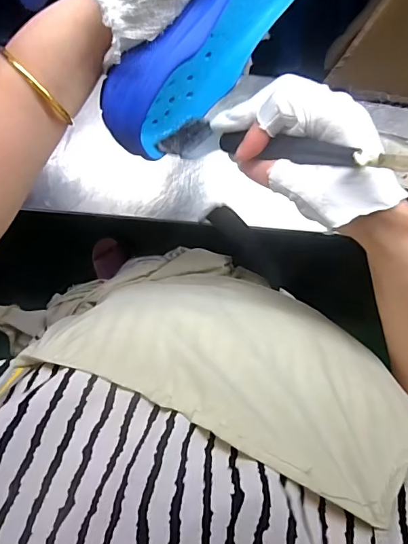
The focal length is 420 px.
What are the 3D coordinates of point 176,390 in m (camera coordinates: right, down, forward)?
(-0.013, 0.057, 0.221)

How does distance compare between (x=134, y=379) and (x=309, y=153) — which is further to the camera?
(x=309, y=153)

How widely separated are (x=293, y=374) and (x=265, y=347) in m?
0.022

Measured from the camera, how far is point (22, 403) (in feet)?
0.654

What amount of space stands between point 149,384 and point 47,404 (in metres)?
0.047

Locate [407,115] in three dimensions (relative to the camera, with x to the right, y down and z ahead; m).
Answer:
(0.332, -0.257, 0.656)

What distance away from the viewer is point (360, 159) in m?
0.220

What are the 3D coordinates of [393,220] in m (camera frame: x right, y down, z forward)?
(0.112, -0.032, 0.246)

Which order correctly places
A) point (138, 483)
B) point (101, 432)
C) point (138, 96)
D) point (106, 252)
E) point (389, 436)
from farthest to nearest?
point (106, 252) → point (138, 96) → point (389, 436) → point (101, 432) → point (138, 483)

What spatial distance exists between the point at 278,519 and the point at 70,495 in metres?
0.083

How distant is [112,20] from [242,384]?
0.694ft

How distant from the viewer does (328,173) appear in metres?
0.238

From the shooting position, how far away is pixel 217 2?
235mm

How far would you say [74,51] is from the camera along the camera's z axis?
0.238 meters

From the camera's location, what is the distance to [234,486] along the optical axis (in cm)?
18.1

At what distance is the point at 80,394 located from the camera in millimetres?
211

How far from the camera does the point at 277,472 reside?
204 millimetres

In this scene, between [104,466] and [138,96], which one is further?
[138,96]

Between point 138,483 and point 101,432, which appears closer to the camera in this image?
point 138,483

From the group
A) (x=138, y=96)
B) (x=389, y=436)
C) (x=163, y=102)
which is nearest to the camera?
(x=389, y=436)

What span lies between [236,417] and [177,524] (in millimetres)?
65

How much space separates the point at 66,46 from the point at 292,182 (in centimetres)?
15.3

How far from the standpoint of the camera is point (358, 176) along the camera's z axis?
0.235 meters
